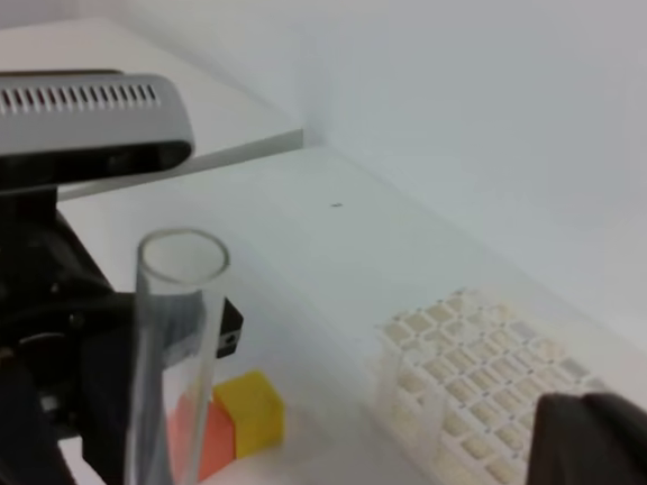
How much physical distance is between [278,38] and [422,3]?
0.255 m

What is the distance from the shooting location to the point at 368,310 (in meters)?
0.560

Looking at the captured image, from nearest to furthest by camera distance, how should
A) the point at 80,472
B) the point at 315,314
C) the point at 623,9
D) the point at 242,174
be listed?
the point at 80,472 < the point at 623,9 < the point at 315,314 < the point at 242,174

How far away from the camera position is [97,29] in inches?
43.75

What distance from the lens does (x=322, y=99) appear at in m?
0.799

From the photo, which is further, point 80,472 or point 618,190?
point 618,190

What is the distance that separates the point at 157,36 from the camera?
3.668 feet

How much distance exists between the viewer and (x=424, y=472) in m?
0.426

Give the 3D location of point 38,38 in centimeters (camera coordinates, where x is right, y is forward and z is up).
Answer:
(-43.6, 105.6, 31.2)

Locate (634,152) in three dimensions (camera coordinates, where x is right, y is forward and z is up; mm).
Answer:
(224, 506, 65)

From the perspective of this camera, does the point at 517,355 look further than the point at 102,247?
No

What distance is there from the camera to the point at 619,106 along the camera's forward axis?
1.659 feet

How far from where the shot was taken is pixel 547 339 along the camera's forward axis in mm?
440

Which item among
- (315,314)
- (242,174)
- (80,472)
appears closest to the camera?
(80,472)

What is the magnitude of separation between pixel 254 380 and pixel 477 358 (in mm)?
141

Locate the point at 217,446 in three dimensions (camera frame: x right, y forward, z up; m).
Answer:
(-0.064, 0.406, -0.122)

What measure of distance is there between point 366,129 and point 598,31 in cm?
28.9

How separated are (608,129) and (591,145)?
19mm

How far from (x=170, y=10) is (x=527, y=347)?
83.3cm

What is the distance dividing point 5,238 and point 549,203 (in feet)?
1.518

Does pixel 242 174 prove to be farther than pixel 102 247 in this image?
Yes

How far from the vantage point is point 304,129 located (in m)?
0.847

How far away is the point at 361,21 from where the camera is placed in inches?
27.88
